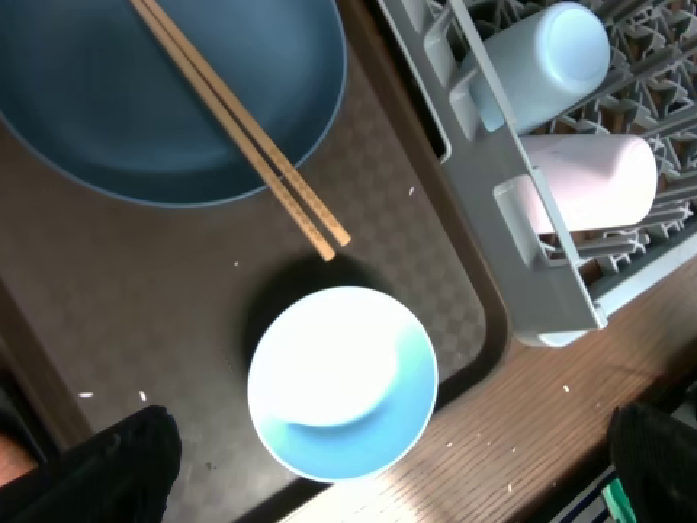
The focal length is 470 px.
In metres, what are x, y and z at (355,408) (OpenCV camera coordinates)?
(0.005, 0.106, 0.340)

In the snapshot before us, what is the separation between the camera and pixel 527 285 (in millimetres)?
346

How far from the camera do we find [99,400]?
1.005 ft

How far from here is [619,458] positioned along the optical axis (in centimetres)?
8.7

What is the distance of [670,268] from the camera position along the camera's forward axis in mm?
390

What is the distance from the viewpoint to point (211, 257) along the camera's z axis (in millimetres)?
326

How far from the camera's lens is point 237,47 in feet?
1.102

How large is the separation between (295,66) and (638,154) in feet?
0.786

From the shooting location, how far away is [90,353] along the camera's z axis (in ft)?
1.007

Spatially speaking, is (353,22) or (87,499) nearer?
(87,499)

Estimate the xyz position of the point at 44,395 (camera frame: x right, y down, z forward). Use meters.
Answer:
(-0.181, 0.081, 0.297)

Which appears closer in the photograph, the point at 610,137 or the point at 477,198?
the point at 610,137

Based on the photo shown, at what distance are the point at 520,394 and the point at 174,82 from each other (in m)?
0.350

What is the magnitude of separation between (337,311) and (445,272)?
3.80 inches

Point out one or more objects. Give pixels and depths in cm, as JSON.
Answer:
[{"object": "wooden chopsticks", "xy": [244, 138], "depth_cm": 28.7}, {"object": "brown serving tray", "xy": [402, 247], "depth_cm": 35.9}, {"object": "light blue bowl", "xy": [341, 381], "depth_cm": 33.9}]

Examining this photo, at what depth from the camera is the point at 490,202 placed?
0.338 m

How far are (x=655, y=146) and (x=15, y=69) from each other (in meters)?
0.484

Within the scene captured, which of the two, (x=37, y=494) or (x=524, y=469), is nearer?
(x=37, y=494)
